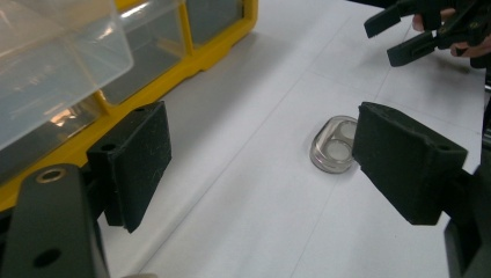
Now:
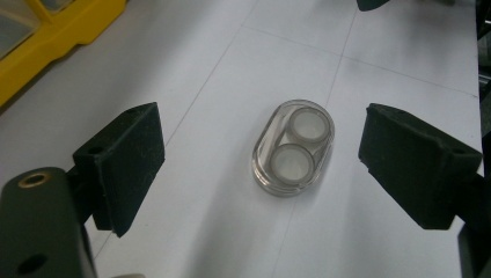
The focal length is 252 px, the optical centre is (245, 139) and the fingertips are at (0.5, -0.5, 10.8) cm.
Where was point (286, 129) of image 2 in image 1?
[335, 132]
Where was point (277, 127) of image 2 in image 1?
[329, 130]
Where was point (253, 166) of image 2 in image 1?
[311, 150]
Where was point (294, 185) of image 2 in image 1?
[339, 162]
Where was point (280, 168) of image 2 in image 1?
[331, 152]
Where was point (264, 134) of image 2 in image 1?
[320, 134]
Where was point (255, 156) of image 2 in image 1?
[314, 144]
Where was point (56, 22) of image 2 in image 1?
[194, 55]
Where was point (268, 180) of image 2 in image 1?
[322, 157]
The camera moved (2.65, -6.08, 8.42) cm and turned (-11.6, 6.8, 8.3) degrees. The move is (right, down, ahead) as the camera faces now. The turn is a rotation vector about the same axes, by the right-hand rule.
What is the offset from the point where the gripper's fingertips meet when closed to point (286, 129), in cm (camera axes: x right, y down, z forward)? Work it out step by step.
Same point in image 1: (335, 132)
Lens distortion: small
Corrected for the turn = (335, 132) rotated by (11.6, -6.8, -8.3) degrees = (299, 70)
Shift in y = 70 - 129 = -59 px
Pixels from centre = 70 - 139 = -69 px
Depth = (focal length × move down - pixels from centre × move ahead) / shift = (252 × (-6.08) - (-69) × 8.42) / (-59) = (-1532.16 - (-580.98)) / (-59) = -951.18 / (-59) = 16.1 cm
Right of the camera = (x - centre x) × depth / focal length = (286 - 245) × 16.1 / 252 = 2.6 cm
Down from the camera = (y - centre y) × depth / focal length = (129 - 139) × 16.1 / 252 = -0.6 cm
Offset = (right, down, depth) - fingertips = (2.6, -0.6, 16.1) - (0.5, -0.5, 10.8) = (2.1, -0.1, 5.3) cm
Between the fingers? no
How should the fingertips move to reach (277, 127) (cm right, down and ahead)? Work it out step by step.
Same point in image 1: (329, 130)
Lens distortion: small
Corrected for the turn = (329, 130) rotated by (11.6, -6.8, -8.3) degrees = (293, 69)
Shift in y = 69 - 127 = -58 px
Pixels from centre = 69 - 139 = -70 px
Depth = (focal length × move down - pixels from centre × move ahead) / shift = (252 × (-6.08) - (-70) × 8.42) / (-58) = (-1532.16 - (-589.4)) / (-58) = -942.76 / (-58) = 16.3 cm
Right of the camera = (x - centre x) × depth / focal length = (277 - 245) × 16.3 / 252 = 2.1 cm
Down from the camera = (y - centre y) × depth / focal length = (127 - 139) × 16.3 / 252 = -0.8 cm
Offset = (right, down, depth) - fingertips = (2.1, -0.8, 16.3) - (0.5, -0.5, 10.8) = (1.6, -0.3, 5.5) cm
Between the fingers? no
